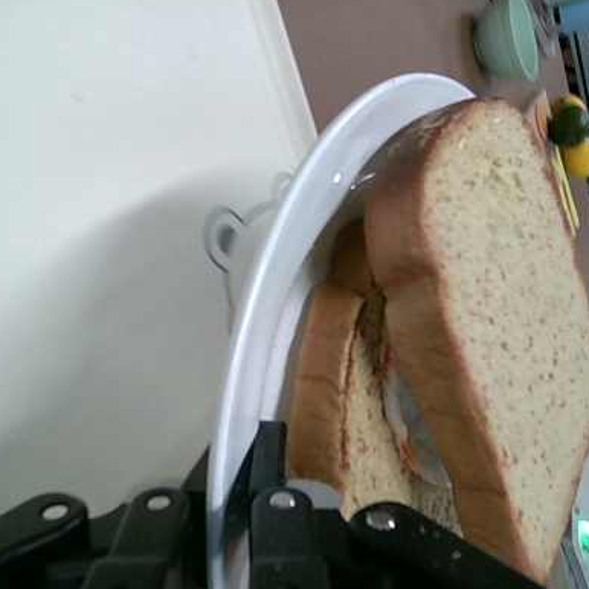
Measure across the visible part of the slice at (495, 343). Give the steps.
True size ~ 14.5 cm
Endpoints: (433, 115), (554, 555)
Apparent size = sqrt((554 - 433)**2 + (555 - 115)**2) = 456 px
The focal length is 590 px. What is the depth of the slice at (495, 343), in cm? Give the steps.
Depth = focal length * true size / apparent size = 590 * 14.5 / 456 = 18.8 cm
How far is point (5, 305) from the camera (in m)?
0.224
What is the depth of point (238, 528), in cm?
12.9
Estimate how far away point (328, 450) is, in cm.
16.2
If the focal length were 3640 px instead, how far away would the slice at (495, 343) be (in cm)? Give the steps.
Depth = focal length * true size / apparent size = 3640 * 14.5 / 456 = 115.7 cm
